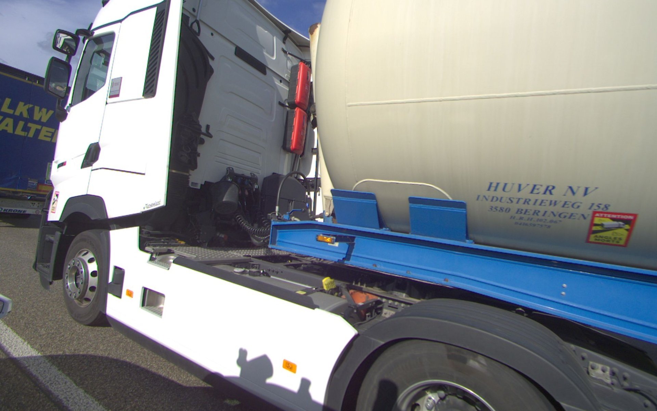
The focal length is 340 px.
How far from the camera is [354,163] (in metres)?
2.19

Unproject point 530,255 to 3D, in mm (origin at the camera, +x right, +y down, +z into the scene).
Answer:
(1146, 224, 1929)

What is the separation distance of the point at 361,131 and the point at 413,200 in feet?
1.76

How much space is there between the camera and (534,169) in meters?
1.68

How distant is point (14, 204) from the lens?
9.10 metres

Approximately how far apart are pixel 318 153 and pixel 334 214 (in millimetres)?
2300

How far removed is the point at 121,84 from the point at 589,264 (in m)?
4.09

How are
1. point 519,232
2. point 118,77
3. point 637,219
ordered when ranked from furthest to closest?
point 118,77
point 519,232
point 637,219

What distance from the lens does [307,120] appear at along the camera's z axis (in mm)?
4705

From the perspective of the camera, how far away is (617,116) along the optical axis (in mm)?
1420

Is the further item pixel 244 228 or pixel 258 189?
pixel 244 228

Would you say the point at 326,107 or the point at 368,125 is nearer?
the point at 368,125

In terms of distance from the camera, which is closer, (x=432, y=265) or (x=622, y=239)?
(x=622, y=239)

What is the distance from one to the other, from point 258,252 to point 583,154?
123 inches

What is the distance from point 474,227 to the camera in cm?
202

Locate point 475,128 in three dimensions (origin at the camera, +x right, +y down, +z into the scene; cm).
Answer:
(74, -42, 172)

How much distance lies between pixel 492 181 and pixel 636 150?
1.90ft

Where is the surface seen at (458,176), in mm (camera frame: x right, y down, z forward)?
(718, -205, 1884)

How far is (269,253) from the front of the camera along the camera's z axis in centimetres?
375

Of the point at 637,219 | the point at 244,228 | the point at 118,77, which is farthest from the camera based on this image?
the point at 244,228

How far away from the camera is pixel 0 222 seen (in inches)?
385

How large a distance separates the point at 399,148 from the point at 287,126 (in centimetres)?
305

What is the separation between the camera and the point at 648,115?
1.36 meters
